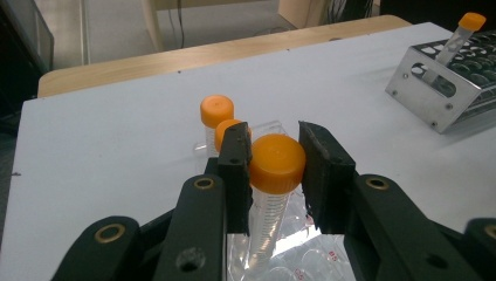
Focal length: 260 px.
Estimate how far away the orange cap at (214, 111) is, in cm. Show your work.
Actual size ≈ 2.0 cm
Opposite edges: (200, 111), (233, 111)
Apparent size = 233 − 200 = 33 px
Depth = focal length × actual size / apparent size = 260 × 2.0 / 33 = 15.8 cm
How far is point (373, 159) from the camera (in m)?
0.295
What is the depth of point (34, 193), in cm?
23.8
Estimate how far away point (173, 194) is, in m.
0.247
